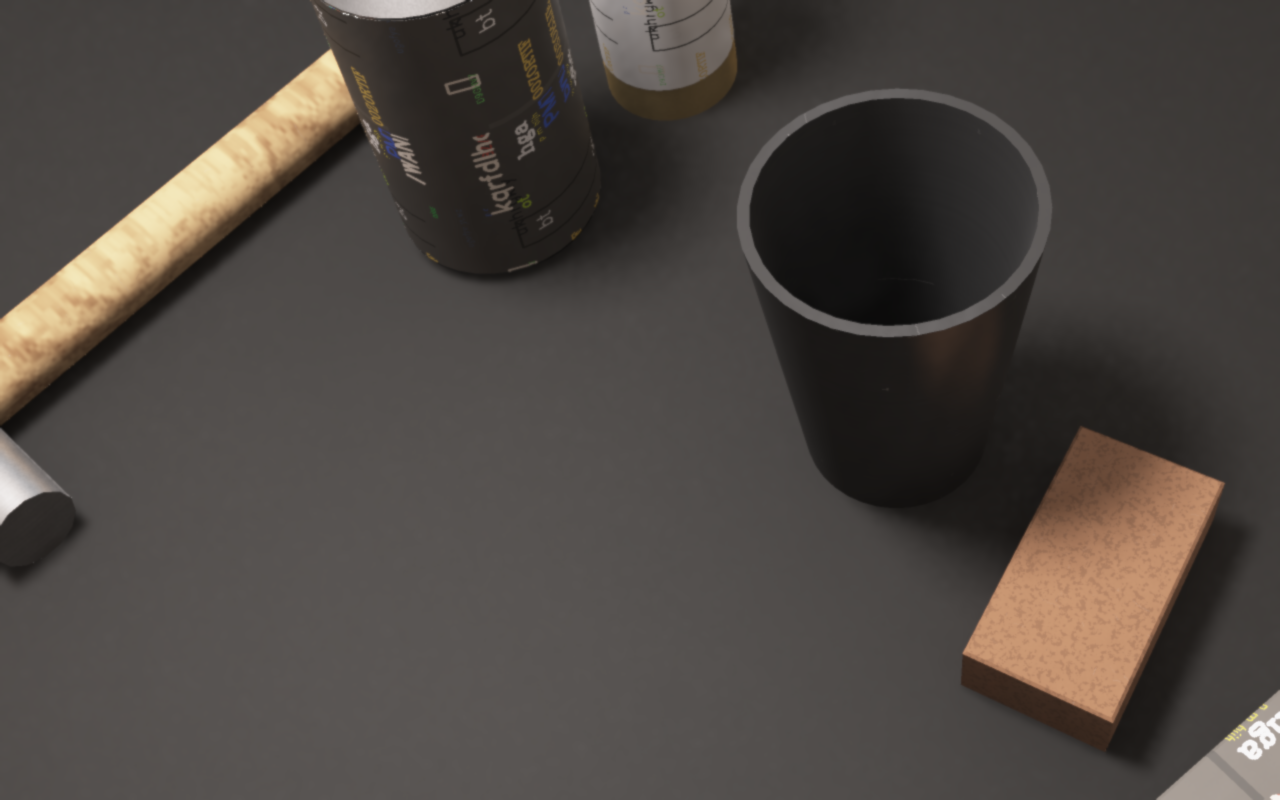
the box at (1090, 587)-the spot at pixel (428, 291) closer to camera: box at (1090, 587)
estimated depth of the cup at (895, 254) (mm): 466
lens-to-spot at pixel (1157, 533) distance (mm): 439
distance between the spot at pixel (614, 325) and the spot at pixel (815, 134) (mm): 120
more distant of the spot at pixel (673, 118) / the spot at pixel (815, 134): spot at pixel (673, 118)
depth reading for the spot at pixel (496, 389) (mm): 518
